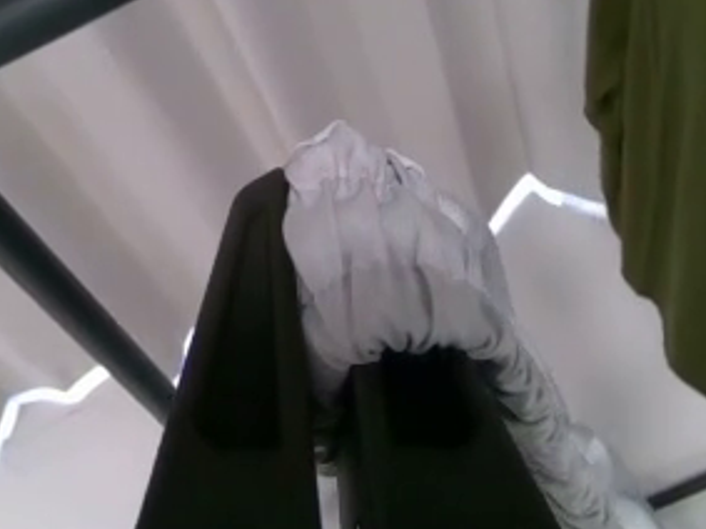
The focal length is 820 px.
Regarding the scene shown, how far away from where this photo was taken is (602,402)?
4.240 feet

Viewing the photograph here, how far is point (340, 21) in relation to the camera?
1080 millimetres

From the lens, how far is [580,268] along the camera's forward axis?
1422mm

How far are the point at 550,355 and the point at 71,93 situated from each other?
84.4 cm

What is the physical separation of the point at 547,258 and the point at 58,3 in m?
1.31

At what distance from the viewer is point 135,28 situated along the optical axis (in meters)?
0.98

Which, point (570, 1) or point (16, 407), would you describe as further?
point (16, 407)

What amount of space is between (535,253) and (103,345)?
1.14 metres

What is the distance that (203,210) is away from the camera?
4.146 ft

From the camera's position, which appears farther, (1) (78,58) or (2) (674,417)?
(2) (674,417)

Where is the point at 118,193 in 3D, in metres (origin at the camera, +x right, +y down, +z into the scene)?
(-0.352, -0.106, 1.173)

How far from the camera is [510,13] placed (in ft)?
3.91

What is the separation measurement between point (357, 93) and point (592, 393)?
58.0cm

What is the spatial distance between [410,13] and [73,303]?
2.763 feet

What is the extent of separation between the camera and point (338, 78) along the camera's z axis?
1.15 meters

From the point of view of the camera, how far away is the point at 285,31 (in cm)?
106.0

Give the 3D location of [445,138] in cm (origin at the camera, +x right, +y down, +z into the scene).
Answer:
(14.4, -20.3, 131.9)

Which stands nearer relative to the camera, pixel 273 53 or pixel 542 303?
pixel 273 53

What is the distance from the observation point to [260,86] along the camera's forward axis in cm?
110.9

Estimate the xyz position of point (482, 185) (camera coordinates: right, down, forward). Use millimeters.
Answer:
(221, -138, 1450)

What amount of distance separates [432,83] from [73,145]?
0.54 meters
